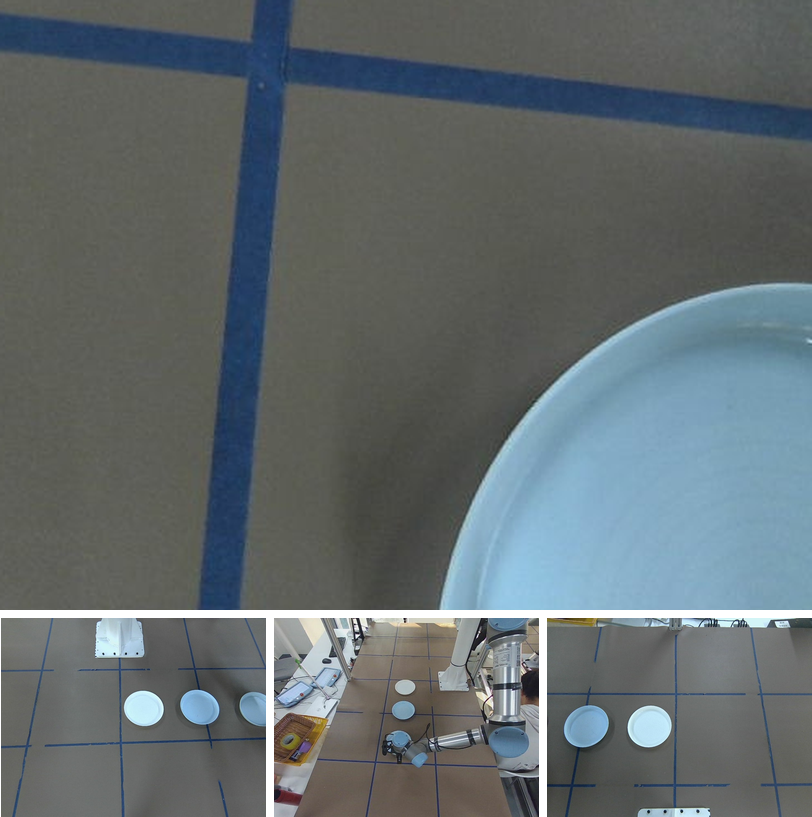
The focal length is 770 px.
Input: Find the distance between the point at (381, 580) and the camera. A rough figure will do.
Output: 20 cm.
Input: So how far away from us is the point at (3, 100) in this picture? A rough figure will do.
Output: 20 cm.
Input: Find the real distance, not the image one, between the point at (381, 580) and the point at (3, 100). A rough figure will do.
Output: 16 cm.
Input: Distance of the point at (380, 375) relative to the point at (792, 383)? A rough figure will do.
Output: 11 cm.
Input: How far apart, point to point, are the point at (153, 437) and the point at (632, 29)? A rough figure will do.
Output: 18 cm.
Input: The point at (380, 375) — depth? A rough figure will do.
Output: 20 cm.
